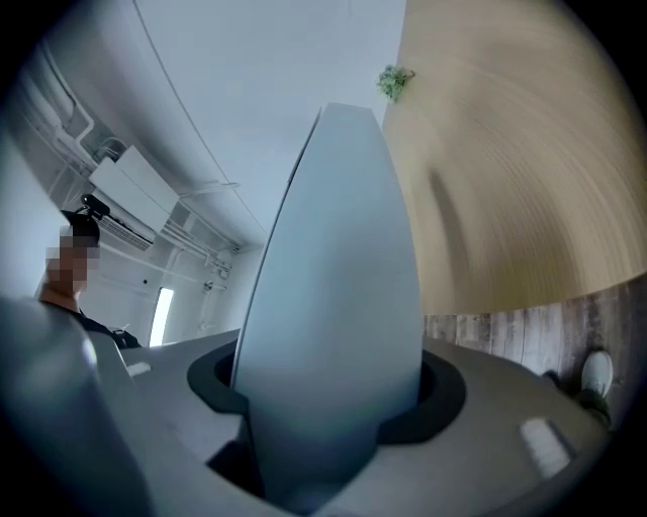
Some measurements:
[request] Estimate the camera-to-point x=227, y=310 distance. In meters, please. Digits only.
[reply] 2.71
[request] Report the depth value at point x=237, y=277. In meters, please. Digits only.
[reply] 3.00
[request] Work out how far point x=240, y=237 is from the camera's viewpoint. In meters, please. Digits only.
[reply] 2.92
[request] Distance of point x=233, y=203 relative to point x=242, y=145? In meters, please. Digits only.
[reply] 1.01
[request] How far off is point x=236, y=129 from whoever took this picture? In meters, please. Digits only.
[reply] 0.86
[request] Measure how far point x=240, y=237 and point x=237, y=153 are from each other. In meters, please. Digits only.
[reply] 2.13
